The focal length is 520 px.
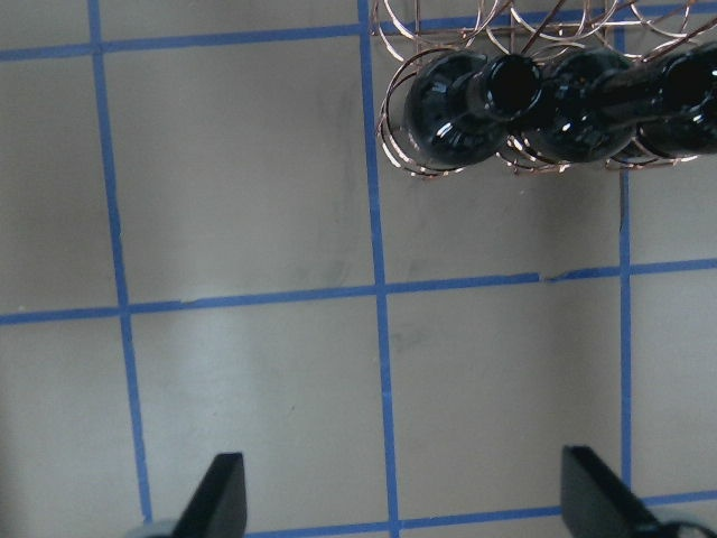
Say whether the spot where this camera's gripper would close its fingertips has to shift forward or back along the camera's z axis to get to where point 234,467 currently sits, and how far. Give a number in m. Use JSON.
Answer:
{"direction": "back", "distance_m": 0.026}

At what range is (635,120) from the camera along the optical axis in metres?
0.280

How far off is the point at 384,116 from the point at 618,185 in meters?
0.232

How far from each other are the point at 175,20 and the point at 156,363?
12.50 inches

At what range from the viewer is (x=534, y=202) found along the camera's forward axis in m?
0.491

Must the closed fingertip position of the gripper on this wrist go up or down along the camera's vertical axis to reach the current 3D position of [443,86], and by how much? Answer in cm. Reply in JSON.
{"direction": "up", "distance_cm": 16.6}

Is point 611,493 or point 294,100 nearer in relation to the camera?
point 611,493

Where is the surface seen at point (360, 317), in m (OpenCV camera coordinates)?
(-0.005, 0.050, 0.498)

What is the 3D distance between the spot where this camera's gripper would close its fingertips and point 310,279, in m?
0.342

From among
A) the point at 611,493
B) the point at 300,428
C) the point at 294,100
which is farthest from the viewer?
the point at 300,428

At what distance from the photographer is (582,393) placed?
1.682ft

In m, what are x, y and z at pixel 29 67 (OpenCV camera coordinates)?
(-0.303, -0.179, 0.465)

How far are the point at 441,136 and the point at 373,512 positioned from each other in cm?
38.5

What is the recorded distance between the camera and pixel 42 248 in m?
0.482

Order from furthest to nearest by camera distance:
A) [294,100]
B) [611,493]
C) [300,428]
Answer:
[300,428] → [294,100] → [611,493]

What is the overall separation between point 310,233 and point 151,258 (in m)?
0.151

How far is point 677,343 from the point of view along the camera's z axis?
51.0 centimetres

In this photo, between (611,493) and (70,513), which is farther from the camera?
(70,513)

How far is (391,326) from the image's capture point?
500mm

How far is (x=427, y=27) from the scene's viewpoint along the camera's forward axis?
1.545 feet

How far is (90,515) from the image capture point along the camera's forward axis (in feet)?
1.676

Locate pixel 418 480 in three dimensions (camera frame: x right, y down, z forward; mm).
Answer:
(53, 214, 517)

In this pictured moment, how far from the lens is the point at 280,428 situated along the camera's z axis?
50.7 centimetres

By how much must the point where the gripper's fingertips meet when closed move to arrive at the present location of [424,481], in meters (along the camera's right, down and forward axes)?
(0.048, 0.156, 0.358)

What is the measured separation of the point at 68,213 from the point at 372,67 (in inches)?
12.26

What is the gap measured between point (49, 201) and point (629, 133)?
48.2cm

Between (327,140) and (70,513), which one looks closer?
(327,140)
